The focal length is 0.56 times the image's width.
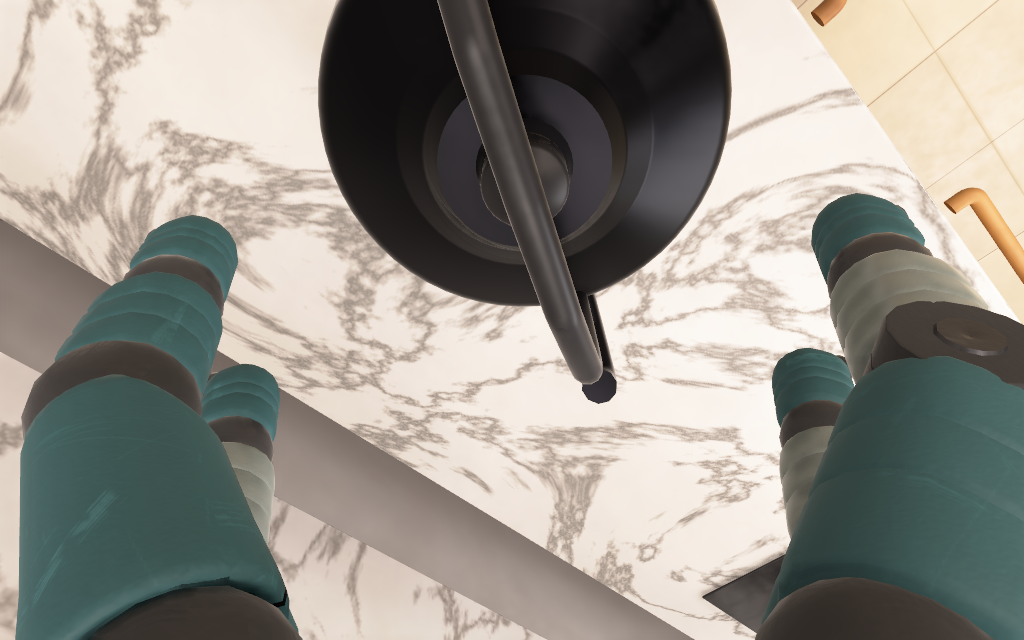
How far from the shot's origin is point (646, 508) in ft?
2.629

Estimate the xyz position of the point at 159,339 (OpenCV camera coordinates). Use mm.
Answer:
(-48, 3, 79)

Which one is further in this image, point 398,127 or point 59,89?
point 59,89

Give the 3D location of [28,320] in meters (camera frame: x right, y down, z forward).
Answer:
(-0.718, 0.001, 0.861)

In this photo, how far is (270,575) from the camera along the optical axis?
0.171 ft

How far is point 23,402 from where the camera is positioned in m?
0.647

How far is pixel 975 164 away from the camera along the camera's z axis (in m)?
1.452

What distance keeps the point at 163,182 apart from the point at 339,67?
1.237 ft

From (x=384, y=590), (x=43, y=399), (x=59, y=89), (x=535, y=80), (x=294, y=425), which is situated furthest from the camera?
(x=294, y=425)

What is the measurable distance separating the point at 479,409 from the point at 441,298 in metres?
0.161

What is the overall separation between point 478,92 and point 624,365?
509 mm

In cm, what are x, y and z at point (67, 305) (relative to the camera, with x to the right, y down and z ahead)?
(-70.4, -2.3, 91.9)

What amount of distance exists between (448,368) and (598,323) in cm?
32.2

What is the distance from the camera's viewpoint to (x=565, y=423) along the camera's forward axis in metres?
0.716

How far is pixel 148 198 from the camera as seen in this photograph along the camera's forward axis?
0.561 m

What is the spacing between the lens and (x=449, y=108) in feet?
0.794

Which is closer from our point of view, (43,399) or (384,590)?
(43,399)

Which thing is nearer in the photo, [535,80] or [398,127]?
[535,80]

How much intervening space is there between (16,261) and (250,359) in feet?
1.794

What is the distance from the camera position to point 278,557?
743 millimetres

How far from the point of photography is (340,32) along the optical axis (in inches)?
10.42

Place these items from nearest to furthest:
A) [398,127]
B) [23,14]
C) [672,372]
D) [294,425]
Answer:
1. [398,127]
2. [23,14]
3. [672,372]
4. [294,425]

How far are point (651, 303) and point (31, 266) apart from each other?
0.959 m
